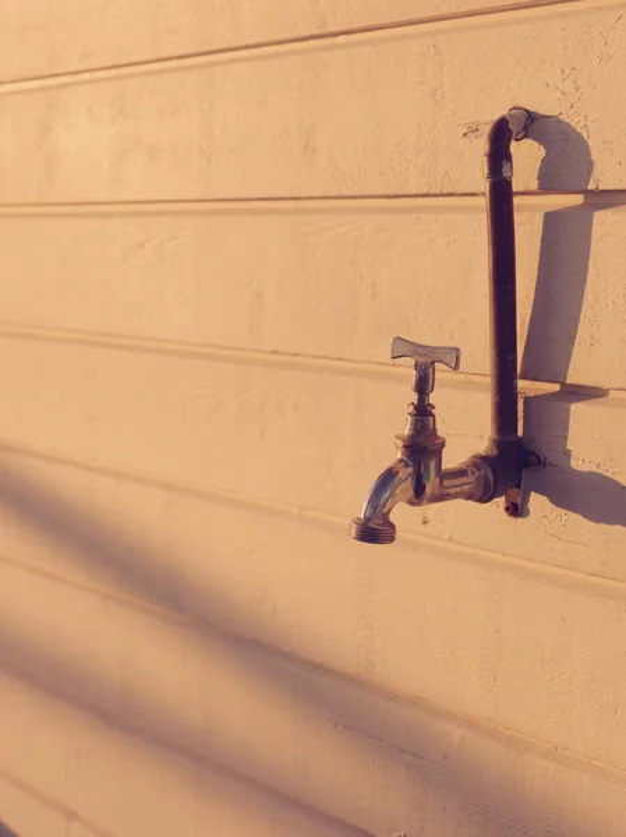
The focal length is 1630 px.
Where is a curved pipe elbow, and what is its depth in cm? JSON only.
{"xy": [384, 504], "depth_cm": 105.3}
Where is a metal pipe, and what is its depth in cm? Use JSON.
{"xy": [502, 272], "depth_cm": 107.9}
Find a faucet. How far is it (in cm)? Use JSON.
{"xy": [421, 421], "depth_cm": 106.9}
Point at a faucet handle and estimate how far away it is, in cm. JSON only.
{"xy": [427, 353], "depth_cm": 106.6}
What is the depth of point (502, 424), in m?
1.093
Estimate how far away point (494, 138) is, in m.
1.072
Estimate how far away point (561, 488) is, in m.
1.099
